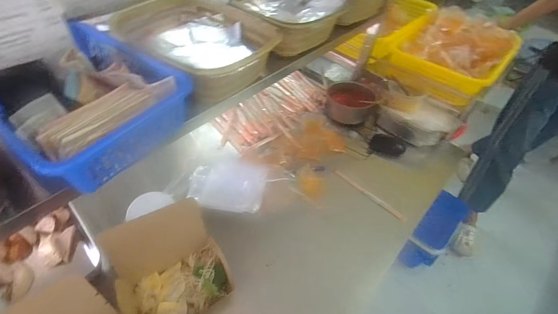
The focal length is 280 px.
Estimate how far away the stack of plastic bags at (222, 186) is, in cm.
73.0
